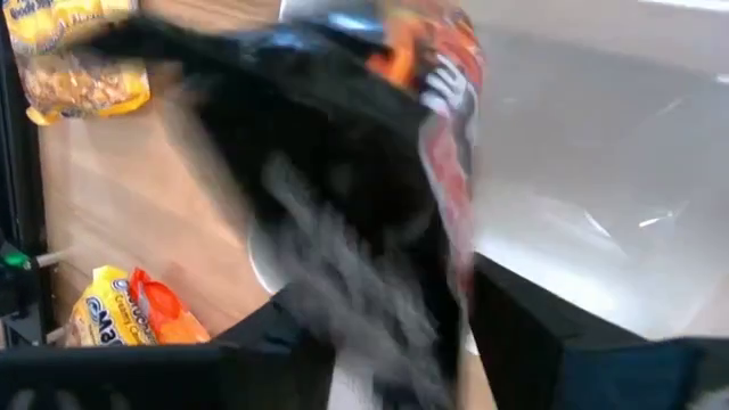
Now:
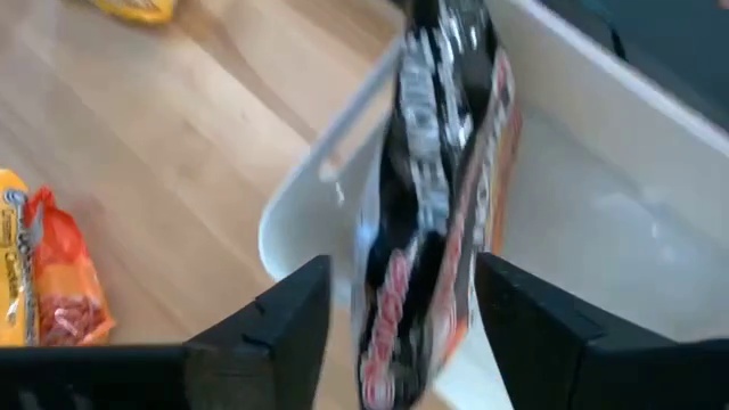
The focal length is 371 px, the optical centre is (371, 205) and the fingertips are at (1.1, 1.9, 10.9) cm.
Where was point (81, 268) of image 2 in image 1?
[185, 320]
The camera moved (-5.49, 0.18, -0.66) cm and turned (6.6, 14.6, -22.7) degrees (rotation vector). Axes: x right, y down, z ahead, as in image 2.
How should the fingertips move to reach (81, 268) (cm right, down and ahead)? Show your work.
In image 1: (185, 320)
Lens distortion: small
Without the rotation = (185, 320) rotated by (-6.6, -14.6, 22.7) degrees = (-13, 273)
Shift in x = -13 - 81 = -94 px
Pixels from centre = -13 - 371 = -384 px
Depth = (focal length · move right - pixels from centre · move ahead) / shift = (371 · (-5.49) - (-384) · (-0.66)) / (-94) = (-2036.79 - 253.44) / (-94) = -2290.23 / (-94) = 24.4 cm
Right of the camera ≈ -19.3 cm
Down from the camera ≈ 4.2 cm
Offset = (right, down, depth) - fingertips = (-19.3, 4.2, 24.4) - (1.1, 1.9, 10.9) = (-20.4, 2.3, 13.5) cm
Between the fingers? no
